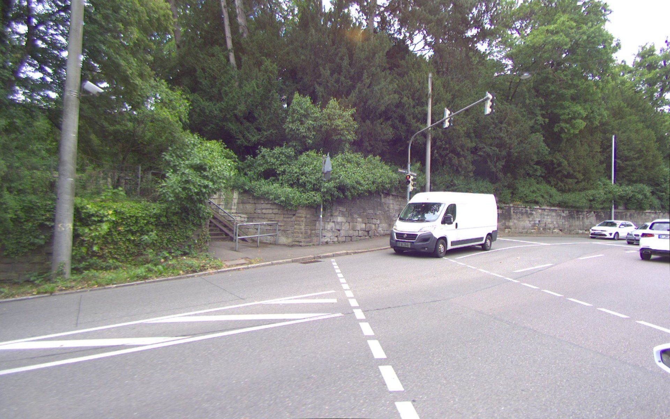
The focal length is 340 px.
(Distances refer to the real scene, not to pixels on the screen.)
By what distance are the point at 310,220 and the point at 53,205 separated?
814 centimetres

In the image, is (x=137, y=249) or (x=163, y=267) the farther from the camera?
(x=137, y=249)

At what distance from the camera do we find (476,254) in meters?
12.8

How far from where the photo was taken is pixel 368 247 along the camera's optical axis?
14.2 metres

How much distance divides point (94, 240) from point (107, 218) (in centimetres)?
61

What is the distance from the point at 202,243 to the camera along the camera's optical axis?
431 inches

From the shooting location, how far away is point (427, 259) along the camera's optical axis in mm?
11288

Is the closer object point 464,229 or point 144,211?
point 144,211

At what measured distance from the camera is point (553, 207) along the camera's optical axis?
29486 mm

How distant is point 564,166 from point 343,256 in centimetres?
2715

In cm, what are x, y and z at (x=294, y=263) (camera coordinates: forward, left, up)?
(1054, 132, -152)

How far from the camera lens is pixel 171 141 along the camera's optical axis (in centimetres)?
1093

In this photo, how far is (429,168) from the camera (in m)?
24.6

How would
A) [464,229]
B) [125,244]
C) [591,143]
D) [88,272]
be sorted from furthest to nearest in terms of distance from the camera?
1. [591,143]
2. [464,229]
3. [125,244]
4. [88,272]

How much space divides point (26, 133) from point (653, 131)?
168 ft

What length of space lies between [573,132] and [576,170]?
3.48m

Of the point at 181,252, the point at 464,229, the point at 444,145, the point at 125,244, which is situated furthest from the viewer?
the point at 444,145

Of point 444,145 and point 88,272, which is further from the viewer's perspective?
point 444,145

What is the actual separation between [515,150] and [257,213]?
21.0m

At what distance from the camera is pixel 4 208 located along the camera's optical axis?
8.06m

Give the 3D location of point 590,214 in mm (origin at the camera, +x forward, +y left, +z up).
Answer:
(31562, -23280, -268)

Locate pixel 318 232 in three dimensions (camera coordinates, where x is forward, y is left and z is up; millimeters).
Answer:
(14084, 777, -792)

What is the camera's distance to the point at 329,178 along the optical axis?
14782mm
